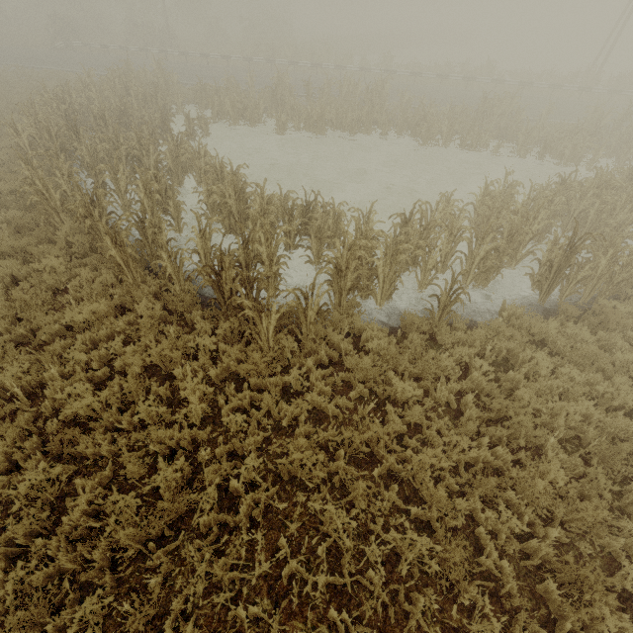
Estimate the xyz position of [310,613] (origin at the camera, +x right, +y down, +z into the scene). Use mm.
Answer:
(-72, 3349, 3566)

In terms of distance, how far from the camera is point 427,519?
14.1 ft

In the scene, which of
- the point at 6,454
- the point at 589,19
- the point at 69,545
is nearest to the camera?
the point at 69,545

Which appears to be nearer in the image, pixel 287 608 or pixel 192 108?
pixel 287 608

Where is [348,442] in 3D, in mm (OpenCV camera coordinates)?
(514, 2017, 5062)

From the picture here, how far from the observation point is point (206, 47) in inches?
1357

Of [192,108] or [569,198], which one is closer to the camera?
[569,198]

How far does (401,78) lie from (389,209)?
75.2 ft

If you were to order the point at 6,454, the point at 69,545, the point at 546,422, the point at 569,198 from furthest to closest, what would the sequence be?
the point at 569,198 → the point at 546,422 → the point at 6,454 → the point at 69,545

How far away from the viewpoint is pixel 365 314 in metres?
6.60

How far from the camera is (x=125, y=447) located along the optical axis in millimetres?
4789

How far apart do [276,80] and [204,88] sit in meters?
4.21

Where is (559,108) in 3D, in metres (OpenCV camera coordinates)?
(15.73, -13.49, 20.50)

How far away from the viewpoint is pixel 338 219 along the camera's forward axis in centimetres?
857

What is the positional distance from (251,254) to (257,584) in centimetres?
540

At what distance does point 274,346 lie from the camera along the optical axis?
19.8 ft

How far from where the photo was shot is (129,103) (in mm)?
13586

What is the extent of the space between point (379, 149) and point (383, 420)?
15.7 metres

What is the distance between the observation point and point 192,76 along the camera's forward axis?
76.7 ft

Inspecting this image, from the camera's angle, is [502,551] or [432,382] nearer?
[502,551]
